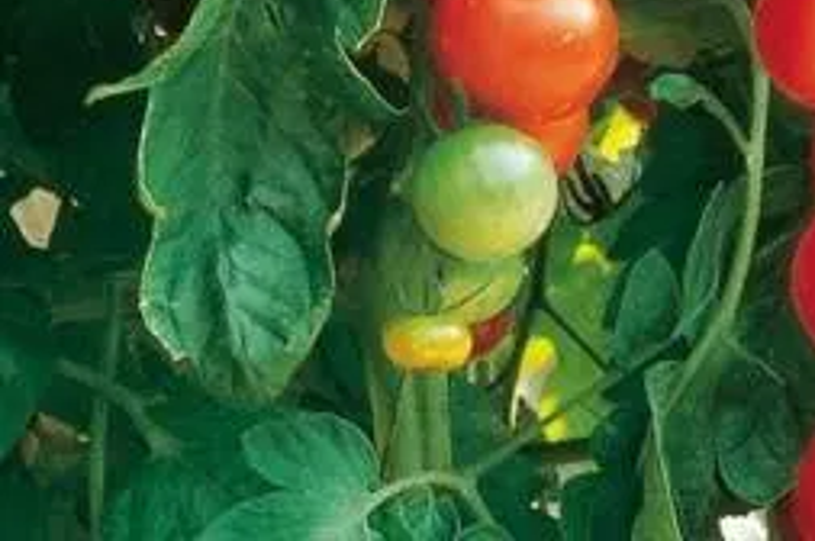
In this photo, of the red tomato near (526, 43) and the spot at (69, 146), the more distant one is the spot at (69, 146).
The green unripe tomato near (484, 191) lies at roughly 0.773 m from the camera.
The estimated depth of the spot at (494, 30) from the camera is 0.773 m.
